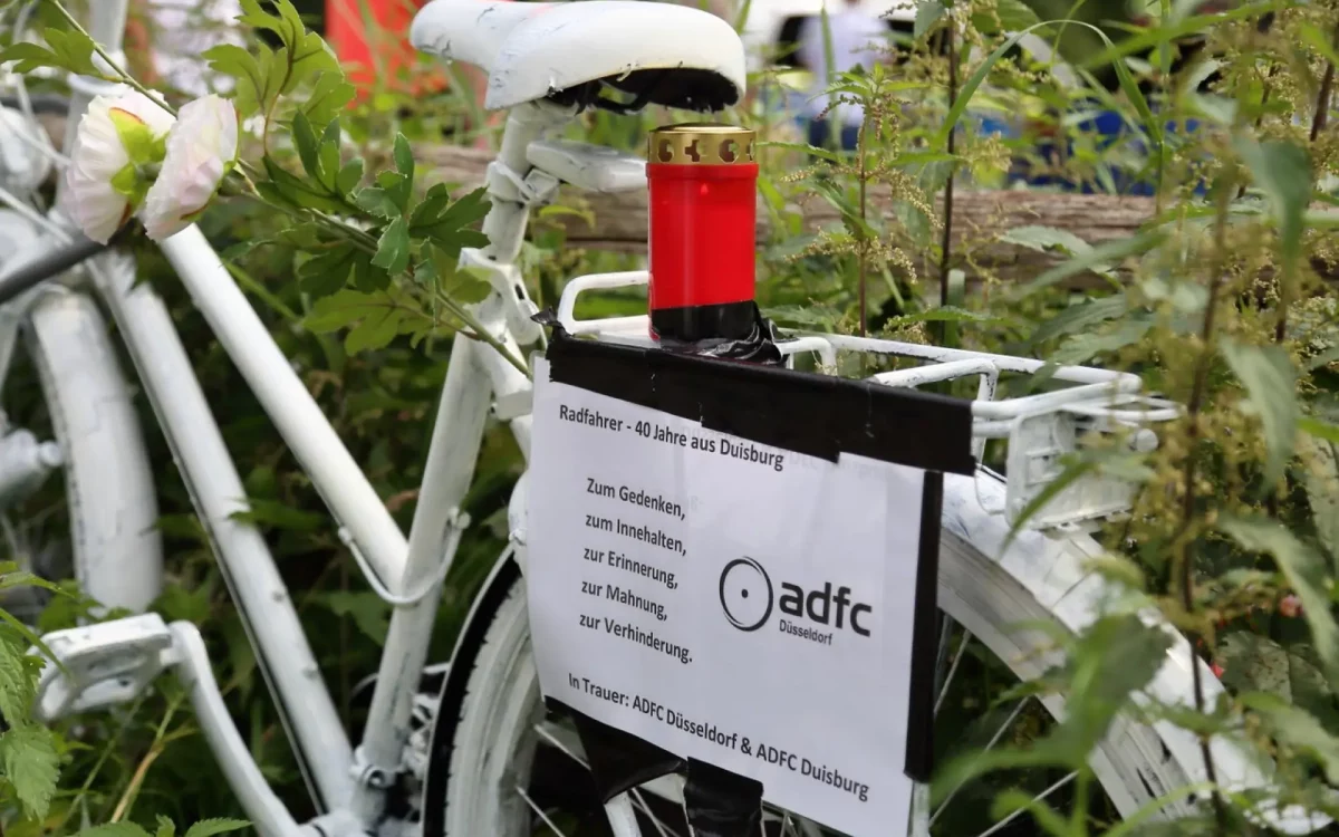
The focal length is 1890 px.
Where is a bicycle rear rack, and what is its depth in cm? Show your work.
Location: (992, 415)
Opposite edges: (569, 287), (1153, 448)
Size in pixels = sqrt((1153 - 569)**2 + (448 - 287)**2) = 606 px
Physical size ~ 34.3 cm
Depth = focal length * physical size / size in pixels = 1890 * 34.3 / 606 = 107.0 cm
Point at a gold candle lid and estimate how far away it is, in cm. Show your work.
Location: (701, 145)
Opposite edges: (647, 145), (752, 145)
Size in pixels = 752 - 647 = 105 px
Physical size ~ 6.4 cm
Depth = focal length * physical size / size in pixels = 1890 * 6.4 / 105 = 115.2 cm
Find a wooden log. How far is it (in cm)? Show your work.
Location: (817, 214)
Opposite edges: (421, 161), (1138, 225)
Size in pixels = sqrt((1138 - 421)**2 + (225 - 161)**2) = 720 px
Physical size ~ 64.8 cm
Depth = focal length * physical size / size in pixels = 1890 * 64.8 / 720 = 170.1 cm
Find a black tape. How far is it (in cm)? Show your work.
Location: (777, 404)
Opposite edges: (548, 356), (970, 444)
Size in pixels = sqrt((970 - 548)**2 + (444 - 356)**2) = 431 px
Physical size ~ 25.2 cm
Depth = focal length * physical size / size in pixels = 1890 * 25.2 / 431 = 110.5 cm
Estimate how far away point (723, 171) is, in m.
1.148
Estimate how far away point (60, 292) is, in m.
1.806
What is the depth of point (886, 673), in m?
1.080
